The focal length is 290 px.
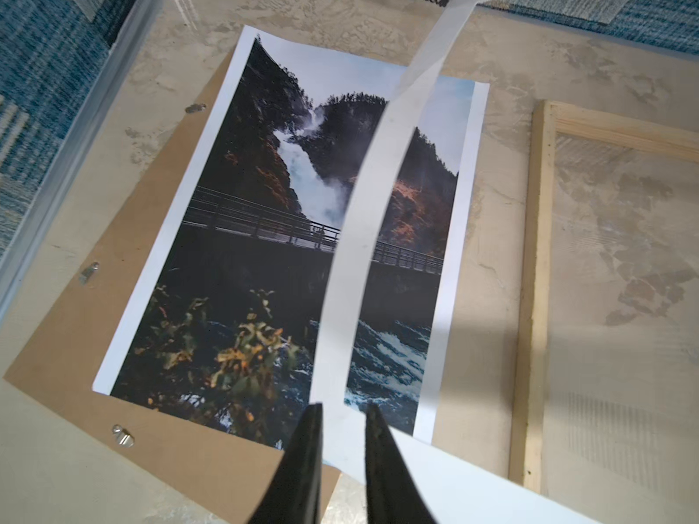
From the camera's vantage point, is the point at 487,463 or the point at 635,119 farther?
the point at 635,119

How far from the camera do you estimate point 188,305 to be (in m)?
0.279

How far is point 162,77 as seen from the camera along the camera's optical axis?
13.18 inches

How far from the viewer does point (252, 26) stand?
1.168 feet

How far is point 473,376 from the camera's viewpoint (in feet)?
0.917

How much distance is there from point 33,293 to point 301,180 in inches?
10.98

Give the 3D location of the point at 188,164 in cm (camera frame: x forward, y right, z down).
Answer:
(31.0, -17.4, -9.8)

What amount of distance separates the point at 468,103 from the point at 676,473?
386 millimetres

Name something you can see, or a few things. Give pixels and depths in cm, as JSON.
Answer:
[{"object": "brown backing board", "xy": [88, 326], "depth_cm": 27.1}]

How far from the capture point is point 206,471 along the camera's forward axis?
0.823ft

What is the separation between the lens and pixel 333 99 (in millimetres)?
333

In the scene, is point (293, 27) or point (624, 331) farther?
point (293, 27)

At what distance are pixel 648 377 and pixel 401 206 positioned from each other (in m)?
0.279

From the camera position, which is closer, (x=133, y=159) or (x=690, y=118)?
(x=133, y=159)

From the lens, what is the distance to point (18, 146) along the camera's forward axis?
316mm

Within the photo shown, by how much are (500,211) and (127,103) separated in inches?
17.04

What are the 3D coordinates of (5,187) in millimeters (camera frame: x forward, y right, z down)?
(314, -383, -78)

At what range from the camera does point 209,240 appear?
292 mm
